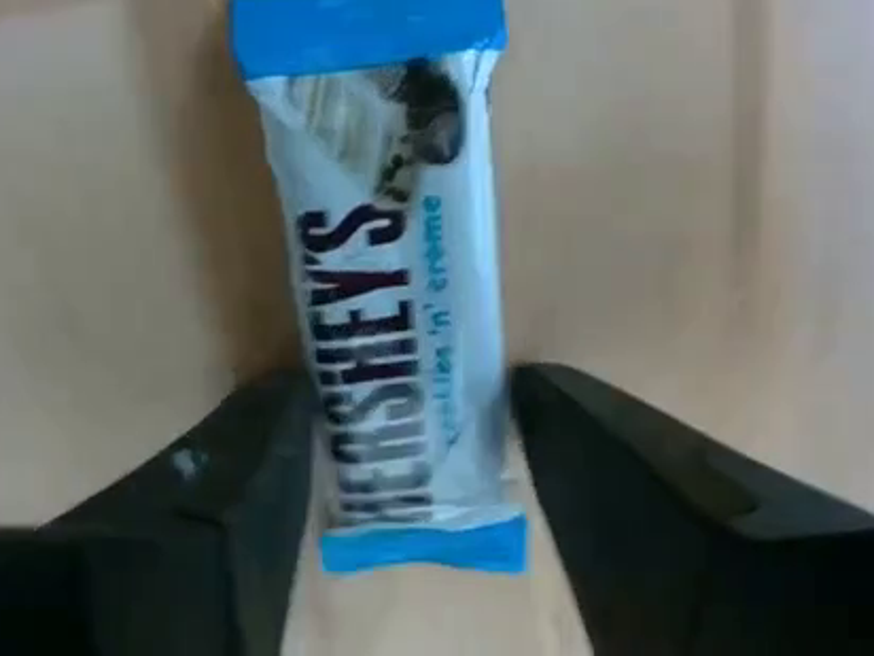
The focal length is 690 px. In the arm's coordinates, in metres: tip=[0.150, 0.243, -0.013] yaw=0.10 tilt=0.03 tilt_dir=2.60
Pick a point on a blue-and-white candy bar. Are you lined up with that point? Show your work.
Blue-and-white candy bar: pixel (391, 255)
Going straight down, the gripper lands at: (435, 388)
Offset right in the image ≈ -0.007 m
Offset up in the image ≈ 0.028 m
Image right, in the arm's axes = (cos(yaw), sin(yaw)) = (cos(0.10), sin(0.10)) = (0.995, 0.100)
Image up, in the arm's axes = (-sin(yaw), cos(yaw)) = (-0.100, 0.995)
Move = offset right × image right + offset up × image up = -0.007 × (0.995, 0.100) + 0.028 × (-0.100, 0.995) = (-0.010, 0.027) m
New position = tip + move = (0.150, 0.243) + (-0.010, 0.027) = (0.140, 0.270) m
Distance to move = √((-0.010)² + 0.027²) = 0.029 m
Lined up (within 0.02 m)? 0.029 ≥ 0.02, so no
